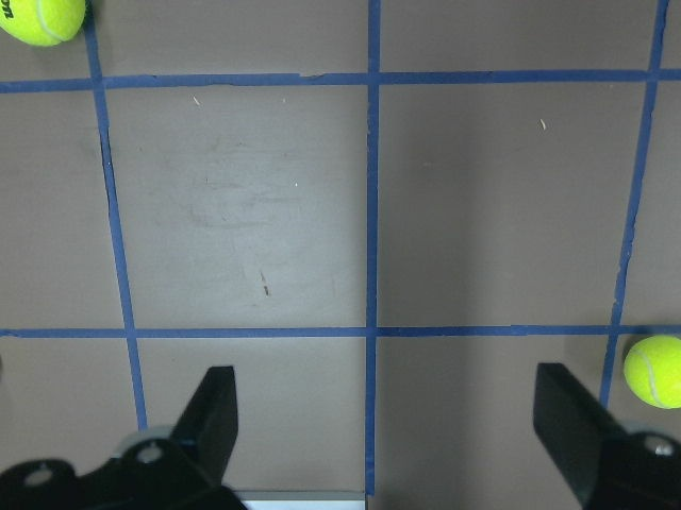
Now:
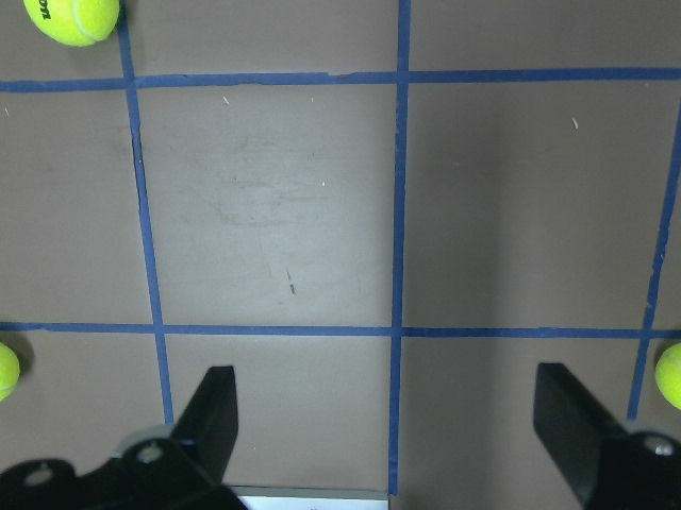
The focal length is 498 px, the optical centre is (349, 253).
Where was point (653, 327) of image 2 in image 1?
[621, 323]
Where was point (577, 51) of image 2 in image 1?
[544, 53]
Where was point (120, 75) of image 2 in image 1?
[87, 76]
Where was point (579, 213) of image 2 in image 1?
[548, 212]
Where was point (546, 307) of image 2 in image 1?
[518, 305]
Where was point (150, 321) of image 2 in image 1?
[121, 325]
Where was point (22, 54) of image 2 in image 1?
out of view
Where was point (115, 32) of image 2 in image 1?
[81, 32]
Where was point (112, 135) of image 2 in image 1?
[80, 136]
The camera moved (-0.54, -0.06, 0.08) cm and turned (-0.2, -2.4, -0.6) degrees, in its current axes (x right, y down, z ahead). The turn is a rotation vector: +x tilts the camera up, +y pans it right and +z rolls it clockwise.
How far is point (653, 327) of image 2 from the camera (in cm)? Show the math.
In image 1: (621, 323)
Lens distortion: small
With the camera's turn undone = (621, 323) rotated by (0.2, 2.4, 0.6) degrees = (648, 326)
Parallax in x = 648 − 653 = -5 px, too small to triangulate
Estimated depth ≈ 48.2 cm
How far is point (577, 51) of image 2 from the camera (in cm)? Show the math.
In image 1: (544, 53)
Lens distortion: small
With the camera's turn undone = (544, 53) rotated by (0.2, 2.4, 0.6) degrees = (571, 50)
Parallax in x = 571 − 577 = -6 px, too small to triangulate
Estimated depth ≈ 41.5 cm
